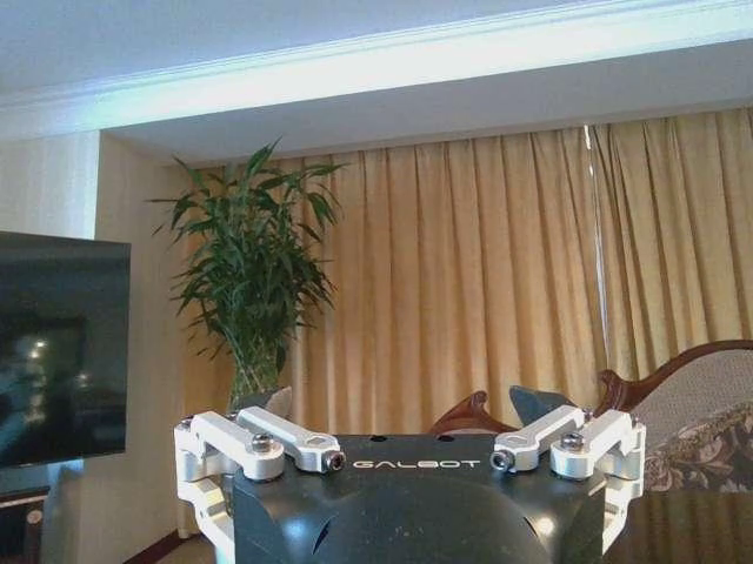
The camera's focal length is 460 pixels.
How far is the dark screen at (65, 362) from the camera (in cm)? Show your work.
True span ~ 93.5 cm
Edge pixels: (65, 237), (65, 461)
Span in the image = 461 - 237 = 224 px
Depth = focal length * true span / span in the image = 460 * 93.5 / 224 = 192.0 cm
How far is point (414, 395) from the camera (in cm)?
264.5
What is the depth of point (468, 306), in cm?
265.1
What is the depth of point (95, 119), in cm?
232.7
